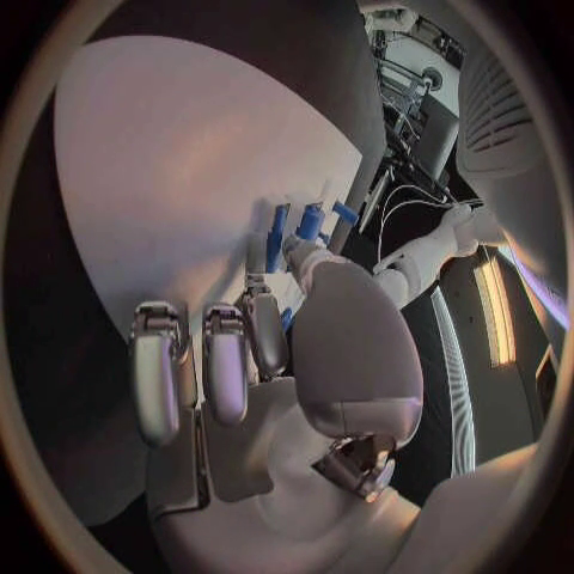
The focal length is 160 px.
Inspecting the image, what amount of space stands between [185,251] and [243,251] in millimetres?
52

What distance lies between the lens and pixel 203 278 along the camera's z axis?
10.4cm

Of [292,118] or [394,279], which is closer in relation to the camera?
[292,118]

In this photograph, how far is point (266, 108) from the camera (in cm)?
7.4

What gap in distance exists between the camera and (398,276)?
0.325 m

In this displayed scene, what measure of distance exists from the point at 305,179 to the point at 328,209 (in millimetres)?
109

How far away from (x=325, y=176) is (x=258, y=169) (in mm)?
119

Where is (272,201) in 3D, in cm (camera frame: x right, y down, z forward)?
(-0.9, -5.5, 12.4)

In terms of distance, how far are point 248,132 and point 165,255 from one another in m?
0.071

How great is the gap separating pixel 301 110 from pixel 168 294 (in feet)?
0.462

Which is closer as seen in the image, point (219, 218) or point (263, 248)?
point (219, 218)

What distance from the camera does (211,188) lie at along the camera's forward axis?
0.076m

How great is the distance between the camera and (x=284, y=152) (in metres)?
0.106

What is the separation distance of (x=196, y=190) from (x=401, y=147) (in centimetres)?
82.5

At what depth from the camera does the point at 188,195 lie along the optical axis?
67 mm

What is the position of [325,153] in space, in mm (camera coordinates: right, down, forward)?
(48, -118, 153)

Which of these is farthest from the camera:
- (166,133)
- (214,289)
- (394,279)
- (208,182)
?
(394,279)

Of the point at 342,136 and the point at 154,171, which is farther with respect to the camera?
the point at 342,136

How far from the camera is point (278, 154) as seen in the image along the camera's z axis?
102 mm

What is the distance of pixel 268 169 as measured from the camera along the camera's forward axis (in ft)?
0.337

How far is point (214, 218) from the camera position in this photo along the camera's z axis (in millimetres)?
88

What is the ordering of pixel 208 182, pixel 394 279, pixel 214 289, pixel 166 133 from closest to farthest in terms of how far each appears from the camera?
pixel 166 133 → pixel 208 182 → pixel 214 289 → pixel 394 279

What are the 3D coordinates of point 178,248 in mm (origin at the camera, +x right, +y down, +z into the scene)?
(-57, -17, 77)
